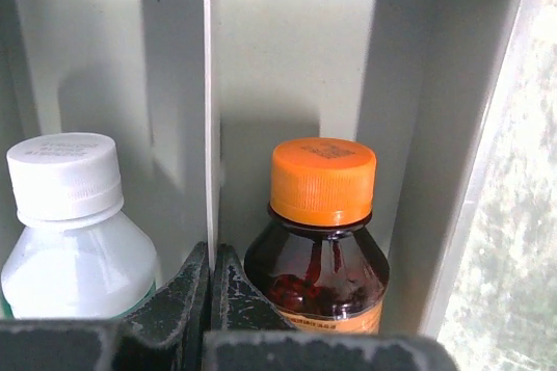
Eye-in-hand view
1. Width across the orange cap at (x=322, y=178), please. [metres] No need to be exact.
Something like 0.03 metres.
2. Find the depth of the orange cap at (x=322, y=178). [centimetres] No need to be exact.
10 centimetres or so.
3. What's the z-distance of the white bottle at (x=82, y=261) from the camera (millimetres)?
Around 106 millimetres.
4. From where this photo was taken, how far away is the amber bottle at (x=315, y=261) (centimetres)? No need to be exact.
Around 11 centimetres.
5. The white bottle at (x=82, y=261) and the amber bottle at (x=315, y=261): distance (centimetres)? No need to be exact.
approx 6 centimetres
